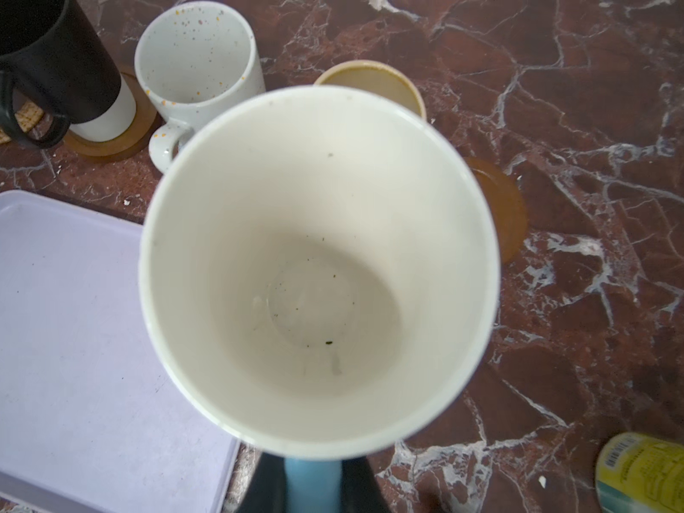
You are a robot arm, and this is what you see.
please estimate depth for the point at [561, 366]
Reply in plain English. About 274 millimeters.
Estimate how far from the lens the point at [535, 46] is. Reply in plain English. I'd estimate 362 millimeters.
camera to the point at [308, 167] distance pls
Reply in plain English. I'd estimate 93 millimeters.
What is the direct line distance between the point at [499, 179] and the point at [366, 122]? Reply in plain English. My estimate is 267 millimeters.
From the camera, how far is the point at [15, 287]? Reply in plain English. Estimated at 238 millimeters.
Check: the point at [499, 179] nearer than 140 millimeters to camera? no
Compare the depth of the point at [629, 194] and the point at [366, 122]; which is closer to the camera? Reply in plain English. Going with the point at [366, 122].
